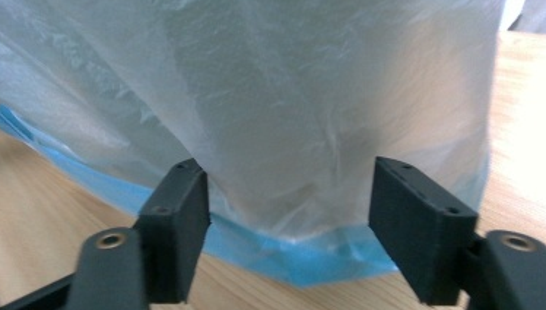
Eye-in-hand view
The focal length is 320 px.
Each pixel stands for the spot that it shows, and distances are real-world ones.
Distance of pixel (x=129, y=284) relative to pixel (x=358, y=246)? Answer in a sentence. As the crow flies, pixel (x=358, y=246) to pixel (x=129, y=284) is 13.2 centimeters.
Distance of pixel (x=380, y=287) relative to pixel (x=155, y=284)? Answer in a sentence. As the crow flies, pixel (x=155, y=284) to pixel (x=380, y=287) is 13.1 centimeters.
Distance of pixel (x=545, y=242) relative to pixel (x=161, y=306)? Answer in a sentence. As the crow flies, pixel (x=161, y=306) to pixel (x=545, y=242) is 22.0 centimeters.
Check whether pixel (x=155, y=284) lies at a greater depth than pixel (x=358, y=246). no
